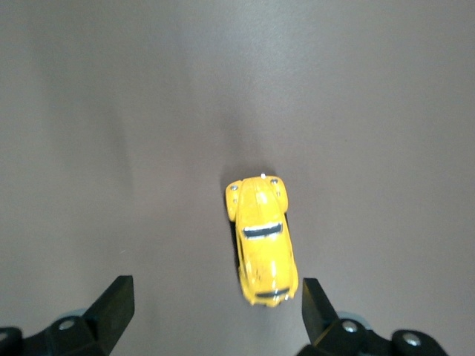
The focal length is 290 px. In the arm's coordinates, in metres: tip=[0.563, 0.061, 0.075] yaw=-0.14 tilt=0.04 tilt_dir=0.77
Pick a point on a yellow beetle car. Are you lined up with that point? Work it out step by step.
Yellow beetle car: at (256, 199)
Going straight down, the gripper lands at: (223, 242)
Offset right in the image ≈ 0.026 m
Offset up in the image ≈ 0.040 m
Image right, in the arm's axes = (cos(yaw), sin(yaw)) = (cos(-0.14), sin(-0.14)) = (0.990, -0.140)
Image up, in the arm's axes = (-sin(yaw), cos(yaw)) = (0.140, 0.990)
Move = offset right * image right + offset up * image up = 0.026 * (0.990, -0.140) + 0.040 * (0.140, 0.990) = (0.031, 0.036) m
New position = tip + move = (0.563, 0.061) + (0.031, 0.036) = (0.594, 0.097) m
Length of the move = sqrt(0.031^2 + 0.036^2) = 0.048 m
Lined up (within 0.02 m)? 0.048 >= 0.02, so no
